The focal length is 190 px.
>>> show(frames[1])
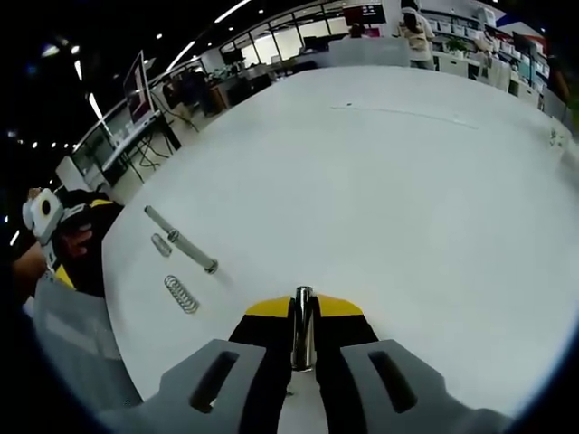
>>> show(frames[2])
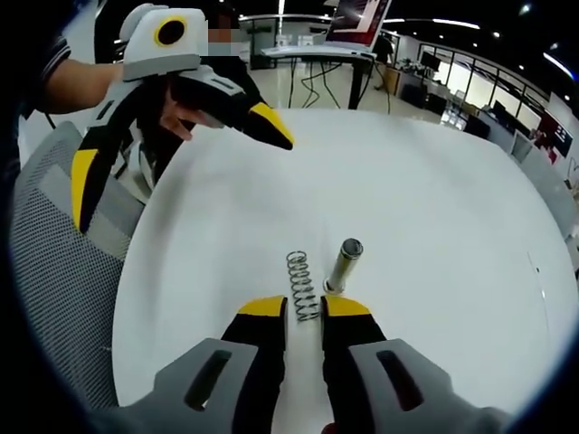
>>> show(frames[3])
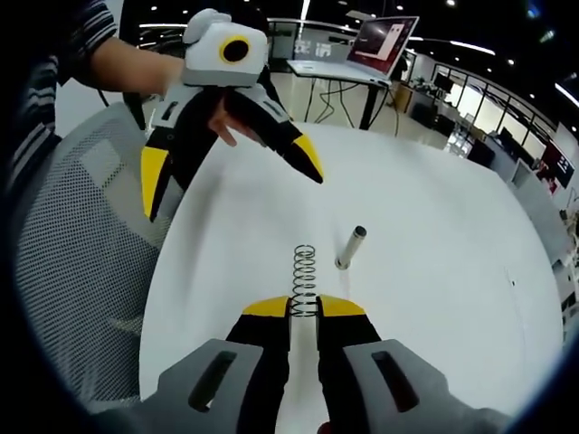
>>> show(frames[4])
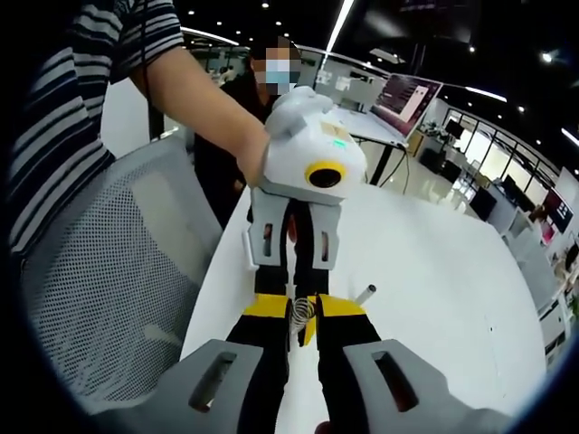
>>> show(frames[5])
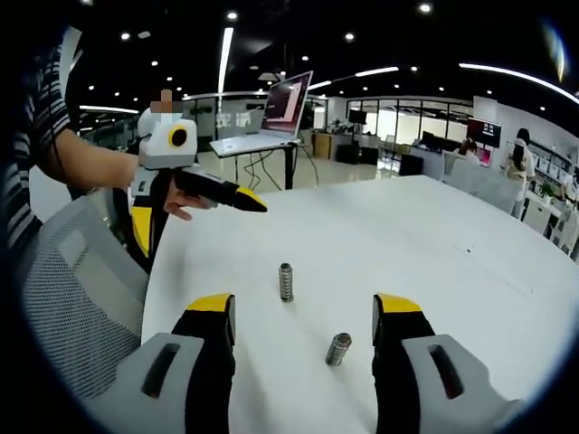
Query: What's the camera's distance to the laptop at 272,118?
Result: Roughly 71.3 centimeters.
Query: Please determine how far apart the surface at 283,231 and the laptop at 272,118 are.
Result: Roughly 54.4 centimeters.
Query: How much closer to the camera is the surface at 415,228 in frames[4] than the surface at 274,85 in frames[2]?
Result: 256.8 centimeters.
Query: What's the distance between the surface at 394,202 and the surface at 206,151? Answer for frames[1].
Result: Roughly 41.0 centimeters.
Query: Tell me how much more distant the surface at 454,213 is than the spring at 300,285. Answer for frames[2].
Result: Roughly 5.3 centimeters.
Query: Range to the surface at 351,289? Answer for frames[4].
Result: Roughly 26.7 centimeters.
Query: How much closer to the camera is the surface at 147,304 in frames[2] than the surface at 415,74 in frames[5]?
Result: 330.1 centimeters.
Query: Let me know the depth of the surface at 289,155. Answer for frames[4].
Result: Roughly 12.3 centimeters.
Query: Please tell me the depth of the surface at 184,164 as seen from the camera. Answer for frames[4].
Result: Roughly 22.1 centimeters.
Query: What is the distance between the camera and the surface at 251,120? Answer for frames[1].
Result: Roughly 44.5 centimeters.
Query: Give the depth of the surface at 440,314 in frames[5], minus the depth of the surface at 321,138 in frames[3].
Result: -22.1 centimeters.
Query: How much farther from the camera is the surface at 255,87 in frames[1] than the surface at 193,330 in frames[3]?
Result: 391.8 centimeters.
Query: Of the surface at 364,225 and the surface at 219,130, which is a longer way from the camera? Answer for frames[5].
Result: The surface at 219,130.
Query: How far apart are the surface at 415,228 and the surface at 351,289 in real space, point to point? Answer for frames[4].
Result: Roughly 29.6 centimeters.
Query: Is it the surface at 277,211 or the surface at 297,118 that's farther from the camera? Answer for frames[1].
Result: The surface at 297,118.
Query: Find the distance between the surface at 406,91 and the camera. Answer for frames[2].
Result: Roughly 324.3 centimeters.
